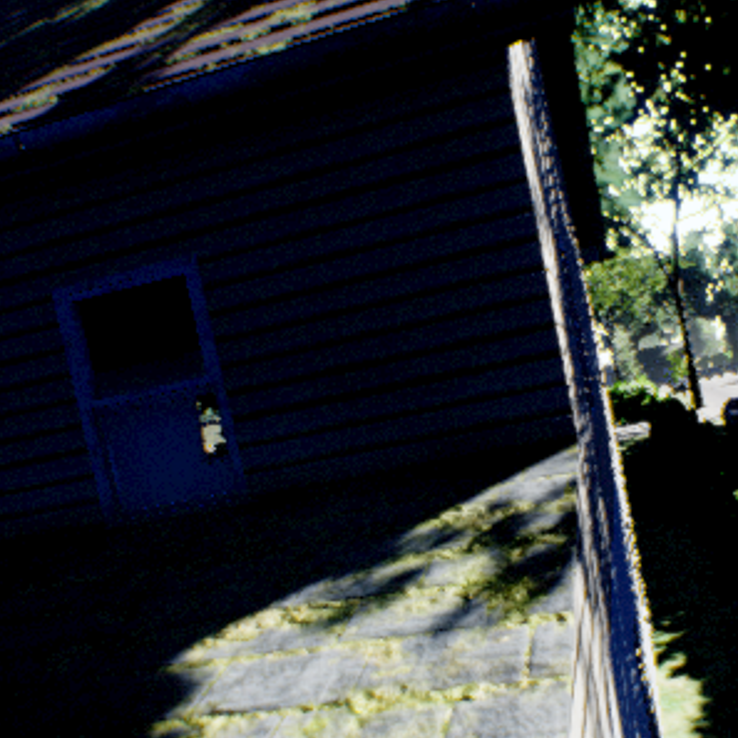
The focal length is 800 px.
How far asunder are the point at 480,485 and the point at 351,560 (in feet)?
2.97

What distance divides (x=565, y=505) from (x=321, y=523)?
1377mm

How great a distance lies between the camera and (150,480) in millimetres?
16781

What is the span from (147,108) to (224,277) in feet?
3.30

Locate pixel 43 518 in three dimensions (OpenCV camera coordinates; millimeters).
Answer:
(-2140, 1025, 5537)

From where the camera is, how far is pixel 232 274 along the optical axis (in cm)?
509

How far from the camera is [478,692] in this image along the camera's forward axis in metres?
2.28

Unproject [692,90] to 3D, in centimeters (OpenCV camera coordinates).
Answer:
(1416, -1198, 3442)

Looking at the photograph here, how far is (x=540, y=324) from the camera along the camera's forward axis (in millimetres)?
4517

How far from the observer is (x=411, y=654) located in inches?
103

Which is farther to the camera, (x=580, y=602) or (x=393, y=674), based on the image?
(x=580, y=602)

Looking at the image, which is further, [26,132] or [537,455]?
[26,132]

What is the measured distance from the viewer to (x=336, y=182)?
16.0ft

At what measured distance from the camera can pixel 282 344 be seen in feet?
16.4

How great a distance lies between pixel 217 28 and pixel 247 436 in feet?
8.82

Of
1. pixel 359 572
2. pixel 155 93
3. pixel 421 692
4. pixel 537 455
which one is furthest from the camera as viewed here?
pixel 155 93

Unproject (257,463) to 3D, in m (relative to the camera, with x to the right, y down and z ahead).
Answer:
(-0.67, 0.61, 5.06)

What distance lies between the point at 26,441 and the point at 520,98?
13.0ft

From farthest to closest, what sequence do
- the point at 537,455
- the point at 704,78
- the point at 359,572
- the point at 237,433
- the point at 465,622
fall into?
the point at 704,78
the point at 237,433
the point at 537,455
the point at 359,572
the point at 465,622

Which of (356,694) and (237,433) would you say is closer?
(356,694)

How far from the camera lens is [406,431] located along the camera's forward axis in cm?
476

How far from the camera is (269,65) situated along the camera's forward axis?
4521mm

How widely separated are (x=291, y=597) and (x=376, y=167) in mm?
2595
